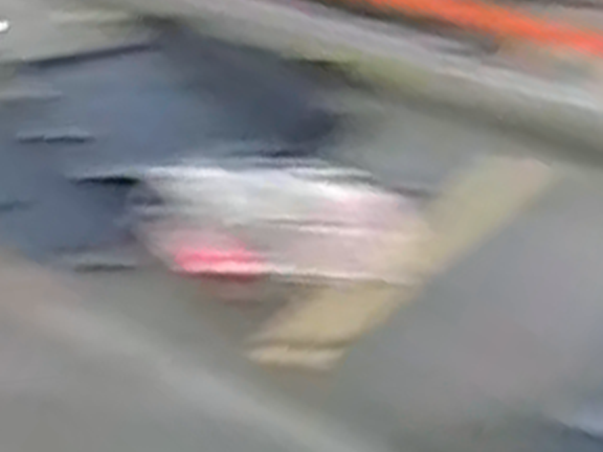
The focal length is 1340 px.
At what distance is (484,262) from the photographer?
4.335ft

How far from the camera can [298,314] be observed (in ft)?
4.172

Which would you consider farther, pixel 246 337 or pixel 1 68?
pixel 1 68

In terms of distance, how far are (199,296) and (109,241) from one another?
117 mm

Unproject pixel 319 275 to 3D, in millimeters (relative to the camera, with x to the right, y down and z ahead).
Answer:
(15, 46, 1307)

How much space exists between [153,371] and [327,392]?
152 millimetres

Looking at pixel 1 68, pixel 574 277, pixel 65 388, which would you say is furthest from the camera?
pixel 1 68

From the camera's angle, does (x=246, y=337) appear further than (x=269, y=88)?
No

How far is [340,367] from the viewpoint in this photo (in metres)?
1.228

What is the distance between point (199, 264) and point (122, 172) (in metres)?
0.296

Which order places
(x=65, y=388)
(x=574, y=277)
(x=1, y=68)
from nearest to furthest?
(x=65, y=388) < (x=574, y=277) < (x=1, y=68)

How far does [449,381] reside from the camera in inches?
47.46

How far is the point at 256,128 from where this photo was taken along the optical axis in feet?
5.545

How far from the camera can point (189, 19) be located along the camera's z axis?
1790 millimetres

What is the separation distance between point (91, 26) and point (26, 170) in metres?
0.347

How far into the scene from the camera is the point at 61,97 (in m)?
1.646

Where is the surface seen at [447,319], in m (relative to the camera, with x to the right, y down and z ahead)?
(0.127, 0.083, 1.264)

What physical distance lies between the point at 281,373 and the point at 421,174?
0.573 m

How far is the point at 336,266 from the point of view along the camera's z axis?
51.64 inches

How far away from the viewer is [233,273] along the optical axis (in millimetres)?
1301

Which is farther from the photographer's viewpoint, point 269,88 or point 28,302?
point 269,88

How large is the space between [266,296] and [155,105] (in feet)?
1.498

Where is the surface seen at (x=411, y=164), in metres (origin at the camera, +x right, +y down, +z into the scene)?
(0.134, -0.078, 1.735)
